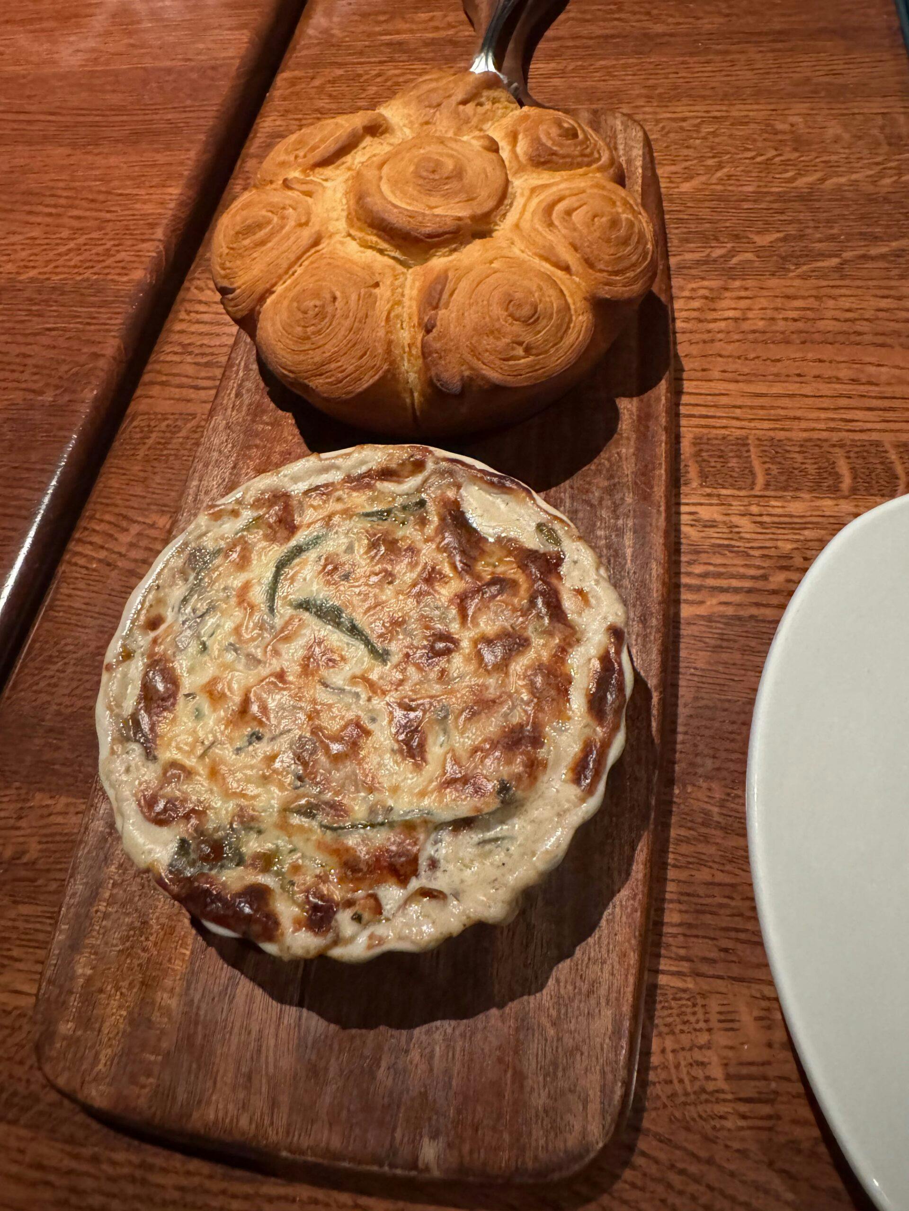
Input: How broad is the green pepper strip at (341, 624)? Reply in plain English.
Output: Just about 0.2 inches.
Input: How broad is the wood plank at (480, 975)? Reply in plain English.
Output: Just about 6.2 inches.
Input: Measure the green pepper strip at (341, 624) for me, longest side. Reply in plain English.
Output: Roughly 1.2 inches at its longest.
